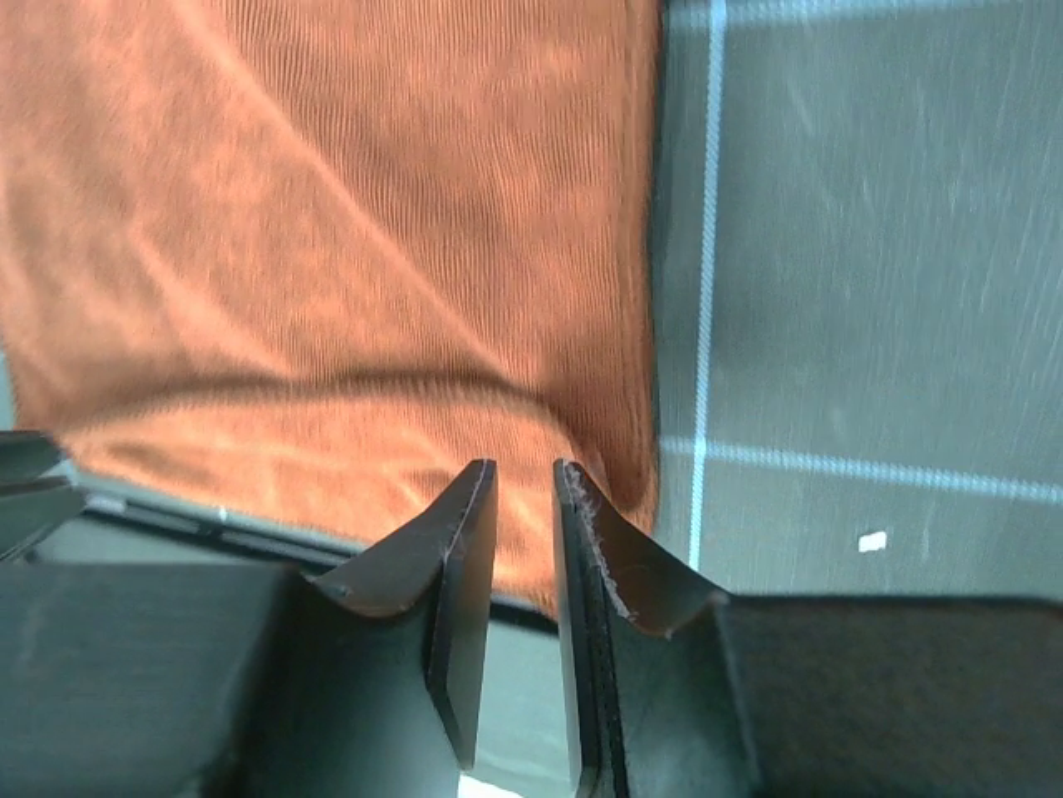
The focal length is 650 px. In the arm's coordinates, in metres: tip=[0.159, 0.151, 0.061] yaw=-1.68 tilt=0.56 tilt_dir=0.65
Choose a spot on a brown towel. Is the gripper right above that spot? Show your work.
Brown towel: at (323, 258)
Where the gripper would land: (590, 392)
Offset right in the image ~ -0.092 m
Offset up in the image ~ 0.029 m
Image right, in the arm's axes = (cos(yaw), sin(yaw)) = (cos(-1.68), sin(-1.68)) = (-0.109, -0.994)
Image up, in the arm's axes = (-sin(yaw), cos(yaw)) = (0.994, -0.109)
Move = offset right * image right + offset up * image up = -0.092 * (-0.109, -0.994) + 0.029 * (0.994, -0.109) = (0.039, 0.088) m
Goal = tip + move = (0.159, 0.151) + (0.039, 0.088) = (0.198, 0.239) m
Length of the move = sqrt(0.039**2 + 0.088**2) = 0.096 m
Lined up (within 0.02 m)? 0.096 >= 0.02, so no
